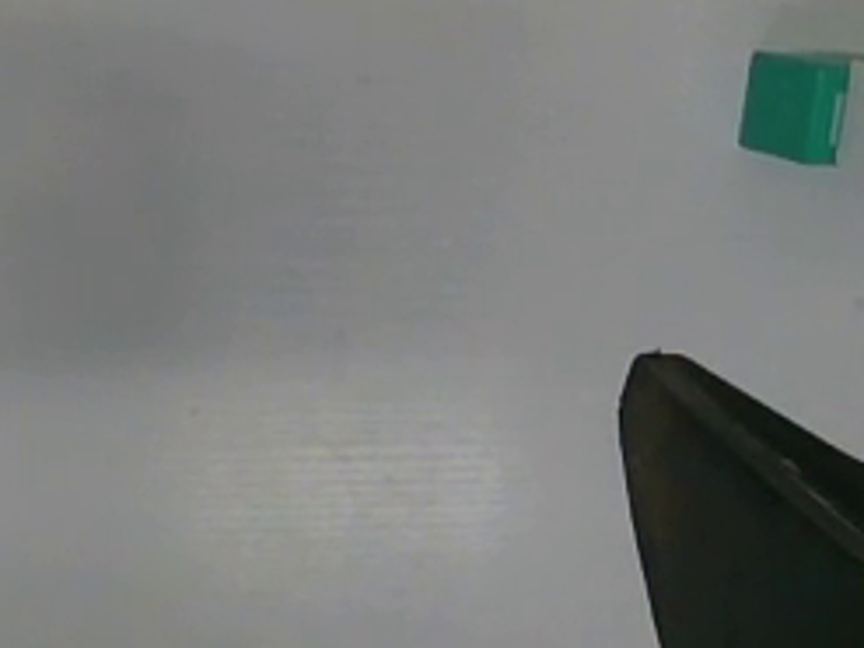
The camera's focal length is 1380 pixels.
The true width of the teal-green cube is 28mm.
